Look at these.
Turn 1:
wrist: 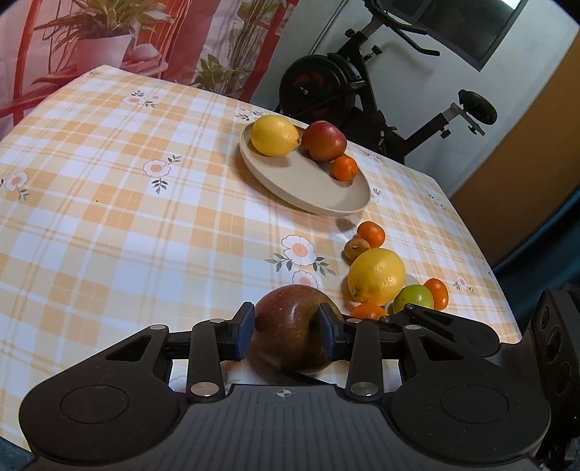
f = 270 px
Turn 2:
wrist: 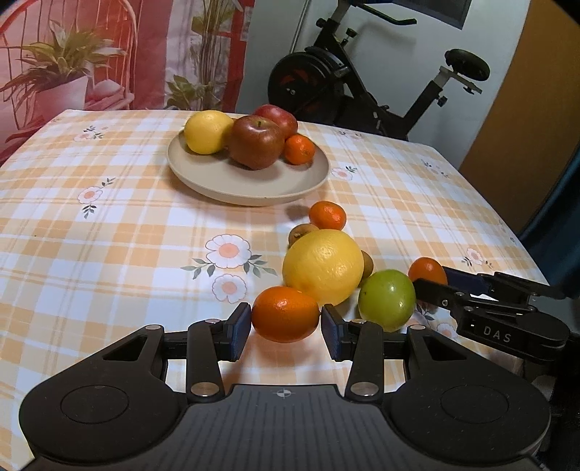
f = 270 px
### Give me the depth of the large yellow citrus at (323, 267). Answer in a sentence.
The distance between the lens and the large yellow citrus at (323, 267) is 17.8 centimeters.

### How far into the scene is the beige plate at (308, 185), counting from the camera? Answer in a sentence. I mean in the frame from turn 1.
Looking through the camera, the beige plate at (308, 185) is about 35.3 centimeters away.

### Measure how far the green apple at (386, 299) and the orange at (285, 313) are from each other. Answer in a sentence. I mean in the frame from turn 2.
The real-world distance between the green apple at (386, 299) and the orange at (285, 313) is approximately 8.0 centimeters.

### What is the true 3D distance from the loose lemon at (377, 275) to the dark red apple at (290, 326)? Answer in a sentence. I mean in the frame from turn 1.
The real-world distance between the loose lemon at (377, 275) and the dark red apple at (290, 326) is approximately 12.5 centimeters.

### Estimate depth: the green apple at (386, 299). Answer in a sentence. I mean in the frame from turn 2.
The z-distance from the camera to the green apple at (386, 299) is 17.8 centimeters.

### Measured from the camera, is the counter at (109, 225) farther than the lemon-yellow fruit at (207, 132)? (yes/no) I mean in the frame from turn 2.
no

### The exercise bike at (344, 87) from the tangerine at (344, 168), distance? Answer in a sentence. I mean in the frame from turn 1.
The segment joining the exercise bike at (344, 87) and the tangerine at (344, 168) has a length of 105.4 centimeters.

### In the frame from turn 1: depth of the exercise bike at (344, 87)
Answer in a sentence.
Relative to the camera, the exercise bike at (344, 87) sits at a depth of 116.1 centimeters.

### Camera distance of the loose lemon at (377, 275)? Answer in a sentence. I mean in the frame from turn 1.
The camera's distance to the loose lemon at (377, 275) comes out to 23.7 centimeters.

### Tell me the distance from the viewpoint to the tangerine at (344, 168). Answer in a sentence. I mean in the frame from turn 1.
From where the picture was taken, the tangerine at (344, 168) is about 37.7 centimeters away.

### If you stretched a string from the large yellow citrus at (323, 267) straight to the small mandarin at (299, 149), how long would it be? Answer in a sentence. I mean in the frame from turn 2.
The large yellow citrus at (323, 267) and the small mandarin at (299, 149) are 19.8 centimeters apart.

